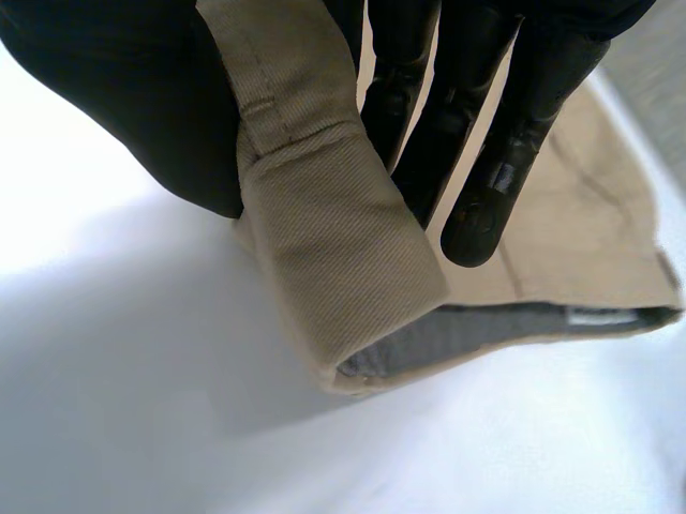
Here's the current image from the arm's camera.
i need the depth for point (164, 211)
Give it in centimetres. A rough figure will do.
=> 17 centimetres.
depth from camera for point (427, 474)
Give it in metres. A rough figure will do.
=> 0.18 metres.
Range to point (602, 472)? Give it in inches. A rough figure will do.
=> 9 inches.
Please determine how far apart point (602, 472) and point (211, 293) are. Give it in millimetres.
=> 239 millimetres.
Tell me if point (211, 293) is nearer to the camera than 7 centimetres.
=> No.
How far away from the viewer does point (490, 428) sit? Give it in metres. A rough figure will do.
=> 0.21 metres.
